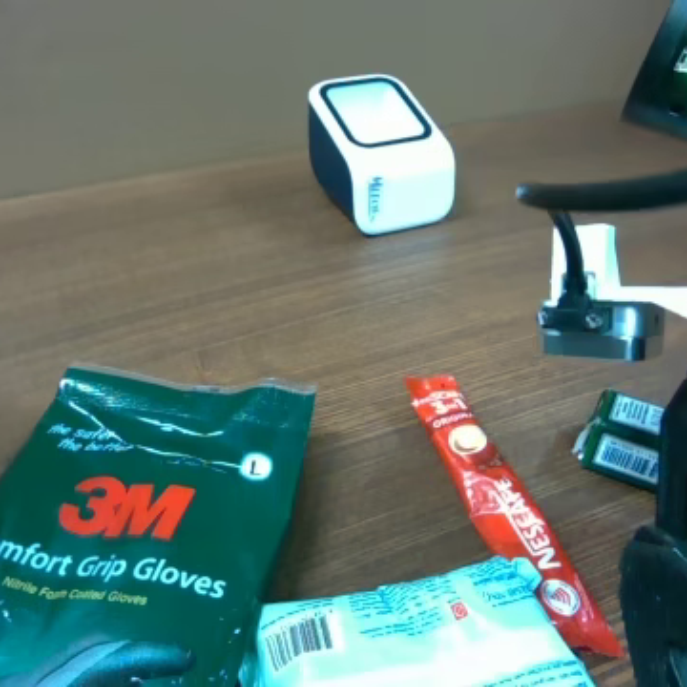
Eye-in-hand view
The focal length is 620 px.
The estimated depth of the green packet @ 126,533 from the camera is 10.0 in.
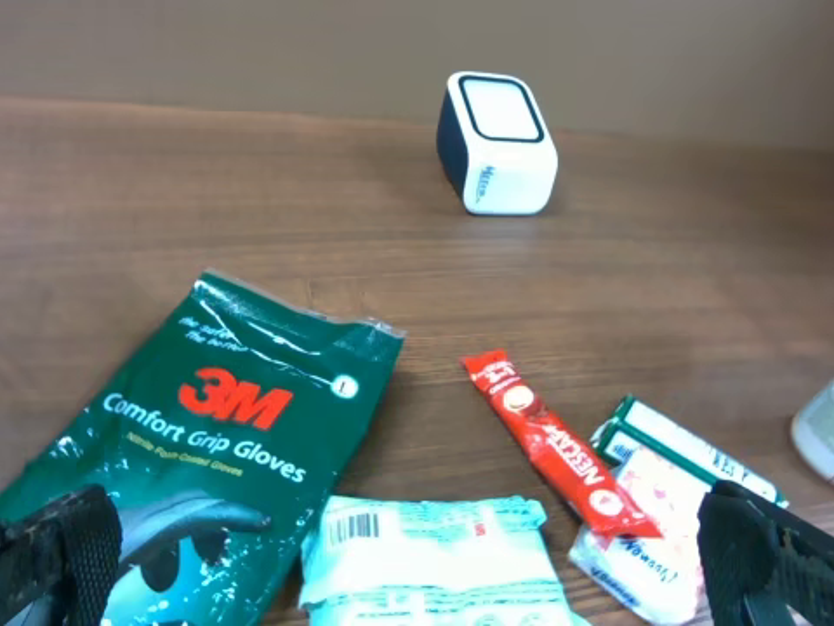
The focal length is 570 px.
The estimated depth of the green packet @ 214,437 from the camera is 10.8 in.
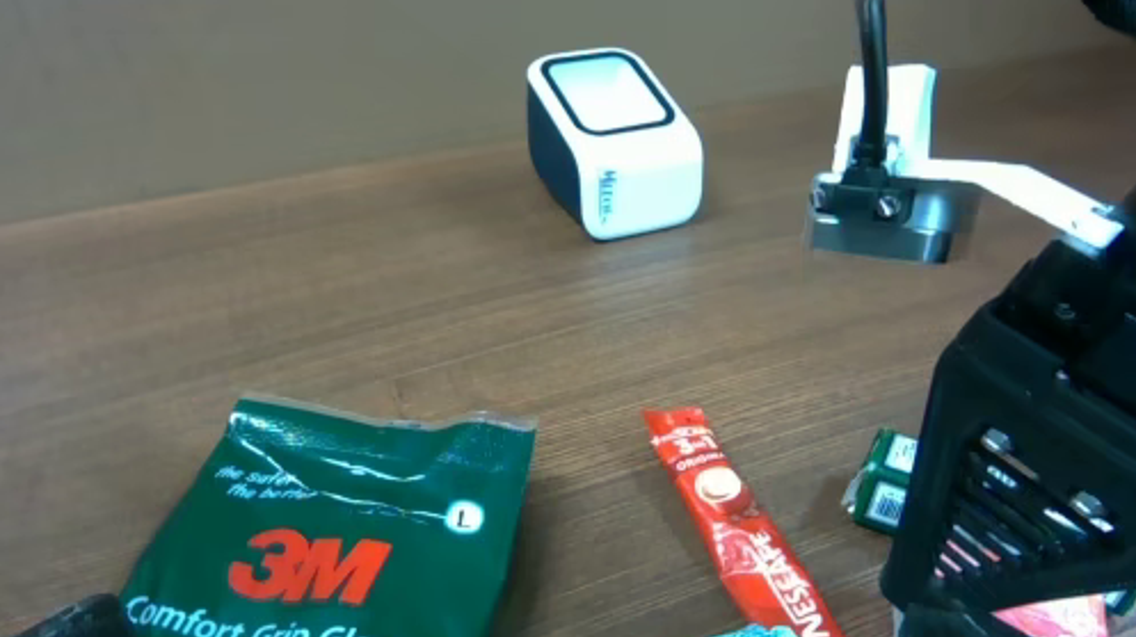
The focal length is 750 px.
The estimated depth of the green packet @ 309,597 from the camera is 10.0 in.
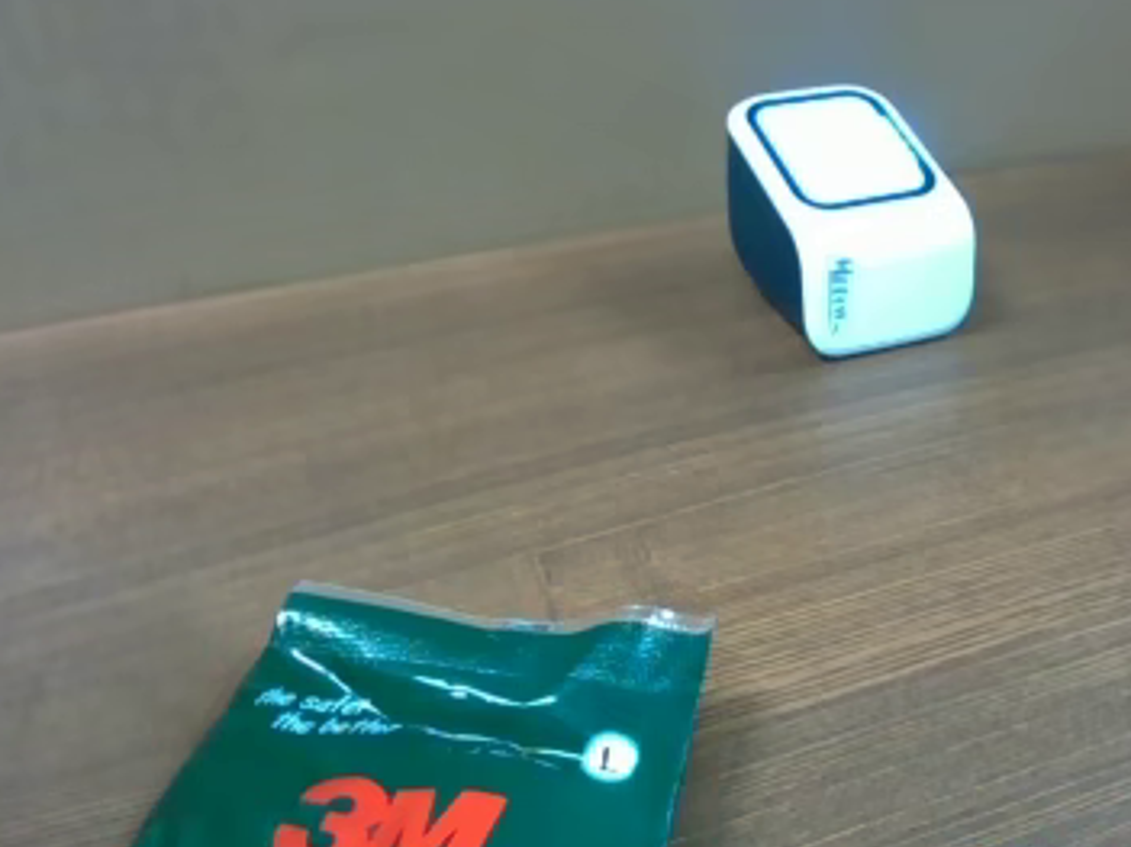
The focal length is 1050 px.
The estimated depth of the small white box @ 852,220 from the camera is 18.1 in.
